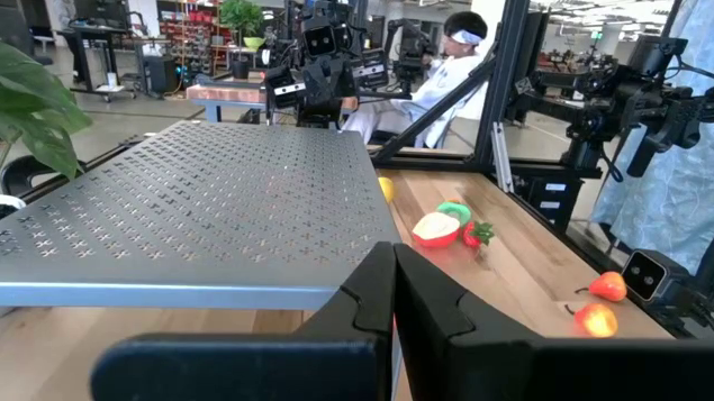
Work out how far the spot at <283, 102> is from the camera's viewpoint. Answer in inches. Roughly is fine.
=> approximately 22 inches
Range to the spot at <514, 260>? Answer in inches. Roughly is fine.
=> approximately 19 inches
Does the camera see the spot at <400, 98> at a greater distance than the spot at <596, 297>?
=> yes
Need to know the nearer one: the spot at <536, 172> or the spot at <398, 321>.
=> the spot at <398, 321>
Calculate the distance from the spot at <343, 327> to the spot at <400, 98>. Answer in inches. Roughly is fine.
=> approximately 83 inches
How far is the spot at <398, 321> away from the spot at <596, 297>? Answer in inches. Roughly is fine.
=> approximately 17 inches
